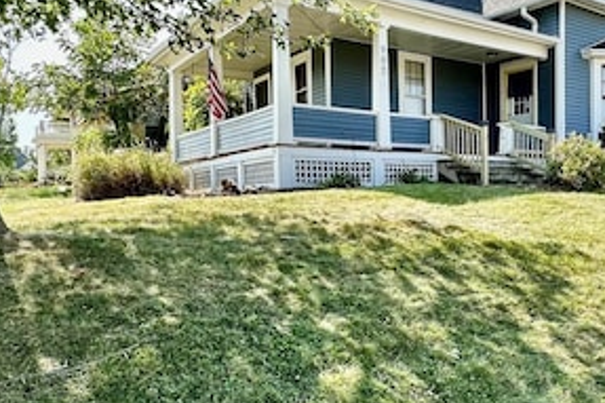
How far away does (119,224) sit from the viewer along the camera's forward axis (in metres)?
7.03

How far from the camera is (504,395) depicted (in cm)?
344

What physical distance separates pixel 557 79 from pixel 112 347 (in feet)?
41.2

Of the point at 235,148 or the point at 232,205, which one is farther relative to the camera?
the point at 235,148

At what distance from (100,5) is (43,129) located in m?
31.2

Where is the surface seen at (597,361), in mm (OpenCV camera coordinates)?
(2013, 1083, 3858)

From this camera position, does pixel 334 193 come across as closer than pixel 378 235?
No

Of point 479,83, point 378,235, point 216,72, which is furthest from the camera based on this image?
point 479,83

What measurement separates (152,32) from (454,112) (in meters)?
9.29

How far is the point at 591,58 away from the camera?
526 inches

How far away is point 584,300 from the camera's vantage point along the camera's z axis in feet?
15.7

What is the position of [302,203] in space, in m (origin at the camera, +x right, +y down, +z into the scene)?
(0.05, -0.01, 8.18)

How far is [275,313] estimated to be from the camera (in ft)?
14.3

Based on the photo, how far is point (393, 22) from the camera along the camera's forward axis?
10787 millimetres

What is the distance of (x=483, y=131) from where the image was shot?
11.1 metres

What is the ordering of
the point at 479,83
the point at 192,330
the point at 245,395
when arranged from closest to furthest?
1. the point at 245,395
2. the point at 192,330
3. the point at 479,83

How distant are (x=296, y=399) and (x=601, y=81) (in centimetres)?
1335

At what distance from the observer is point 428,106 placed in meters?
13.9

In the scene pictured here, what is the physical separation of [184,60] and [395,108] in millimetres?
5729

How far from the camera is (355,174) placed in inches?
440

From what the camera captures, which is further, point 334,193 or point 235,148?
point 235,148

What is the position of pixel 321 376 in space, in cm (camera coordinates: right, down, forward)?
(14, 99, 355)

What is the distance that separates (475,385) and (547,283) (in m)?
1.99
